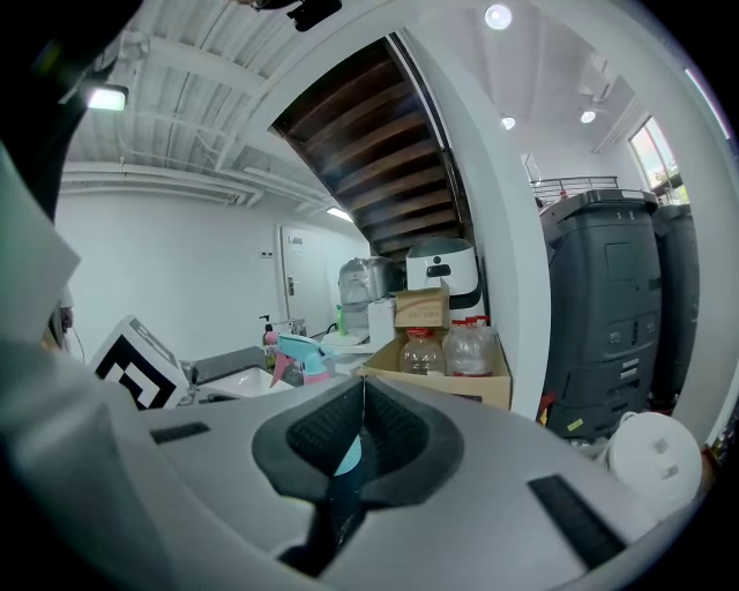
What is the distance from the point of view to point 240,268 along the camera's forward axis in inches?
83.92

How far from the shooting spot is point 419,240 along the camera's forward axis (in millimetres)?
2278

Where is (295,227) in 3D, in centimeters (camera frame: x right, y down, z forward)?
(-131.1, -112.5, 285.8)

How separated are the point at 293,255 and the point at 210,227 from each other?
4.429 feet

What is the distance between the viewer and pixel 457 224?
189.7 centimetres

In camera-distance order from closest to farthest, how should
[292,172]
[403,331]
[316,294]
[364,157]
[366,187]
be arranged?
[403,331] → [364,157] → [366,187] → [292,172] → [316,294]

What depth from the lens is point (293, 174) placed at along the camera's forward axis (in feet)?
6.925

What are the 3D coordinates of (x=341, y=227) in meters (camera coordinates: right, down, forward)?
(-0.624, -1.424, 3.756)

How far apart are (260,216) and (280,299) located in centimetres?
135.9

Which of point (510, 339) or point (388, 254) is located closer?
point (510, 339)

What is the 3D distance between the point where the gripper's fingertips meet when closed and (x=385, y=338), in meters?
1.011

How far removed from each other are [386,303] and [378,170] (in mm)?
1349

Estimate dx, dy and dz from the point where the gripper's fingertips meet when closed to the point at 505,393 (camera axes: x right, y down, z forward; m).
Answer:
(0.431, 0.265, 0.309)

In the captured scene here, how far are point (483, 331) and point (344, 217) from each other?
3.169m

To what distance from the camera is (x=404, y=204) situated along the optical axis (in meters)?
1.886

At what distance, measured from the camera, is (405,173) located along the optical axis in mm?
1602

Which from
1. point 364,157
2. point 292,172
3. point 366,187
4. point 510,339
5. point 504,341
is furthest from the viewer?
point 292,172

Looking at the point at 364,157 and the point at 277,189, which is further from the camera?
the point at 277,189

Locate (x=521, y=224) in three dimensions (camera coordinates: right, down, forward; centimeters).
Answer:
(41.2, -18.1, 36.6)

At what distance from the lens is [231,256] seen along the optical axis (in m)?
2.029

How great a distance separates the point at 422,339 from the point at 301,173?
2630 mm

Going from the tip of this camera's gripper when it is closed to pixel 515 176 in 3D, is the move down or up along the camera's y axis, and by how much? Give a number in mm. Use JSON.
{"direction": "up", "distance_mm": 377}

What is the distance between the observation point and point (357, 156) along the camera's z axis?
1.424m

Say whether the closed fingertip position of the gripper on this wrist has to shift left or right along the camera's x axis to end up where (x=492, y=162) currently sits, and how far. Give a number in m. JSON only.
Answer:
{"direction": "right", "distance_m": 0.368}

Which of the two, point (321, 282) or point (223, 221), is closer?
point (223, 221)

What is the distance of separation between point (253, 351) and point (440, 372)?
0.943 metres

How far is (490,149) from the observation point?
0.370m
